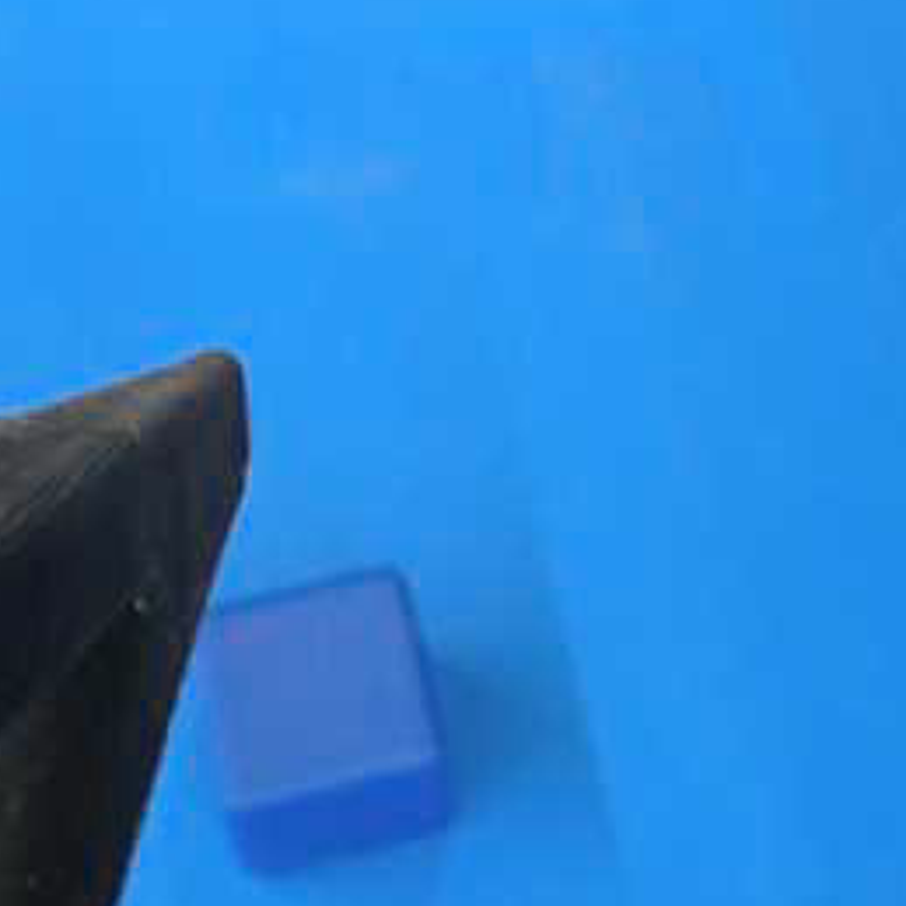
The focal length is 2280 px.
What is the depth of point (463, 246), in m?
0.49
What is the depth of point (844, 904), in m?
0.42
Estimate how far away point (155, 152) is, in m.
0.50
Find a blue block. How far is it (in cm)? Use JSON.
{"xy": [320, 690], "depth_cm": 40.4}
